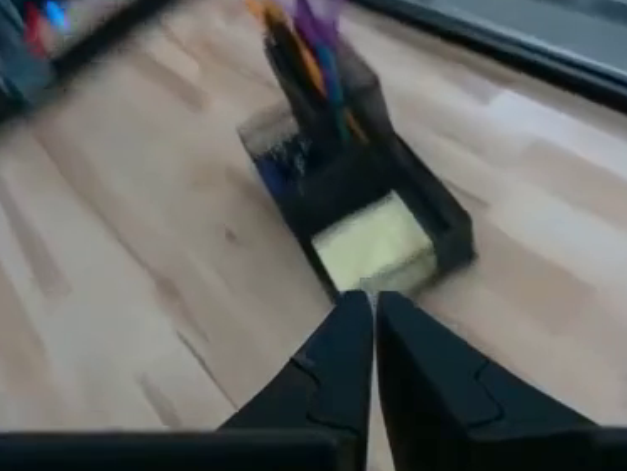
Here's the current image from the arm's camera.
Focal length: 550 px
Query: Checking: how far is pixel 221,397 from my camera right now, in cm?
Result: 37.5 cm.
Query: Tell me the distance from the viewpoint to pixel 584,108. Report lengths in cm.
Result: 42.7 cm.
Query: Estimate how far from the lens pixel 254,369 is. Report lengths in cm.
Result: 38.1 cm.
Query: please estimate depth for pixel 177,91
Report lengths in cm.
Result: 58.9 cm.
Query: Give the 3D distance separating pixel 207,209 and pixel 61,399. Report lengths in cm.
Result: 18.5 cm.
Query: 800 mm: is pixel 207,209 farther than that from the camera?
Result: No.
